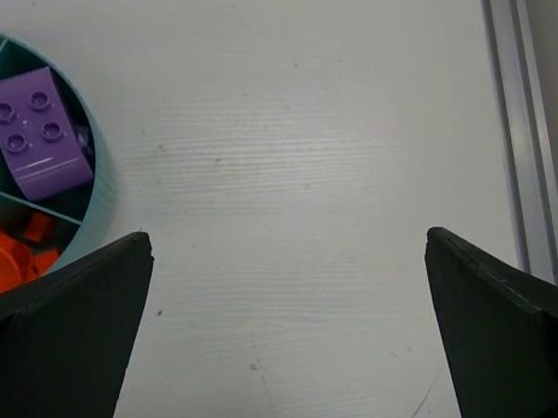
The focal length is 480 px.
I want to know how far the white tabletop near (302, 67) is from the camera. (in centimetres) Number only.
37.6

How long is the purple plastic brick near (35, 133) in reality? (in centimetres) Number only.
6.0

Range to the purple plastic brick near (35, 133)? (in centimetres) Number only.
22.0

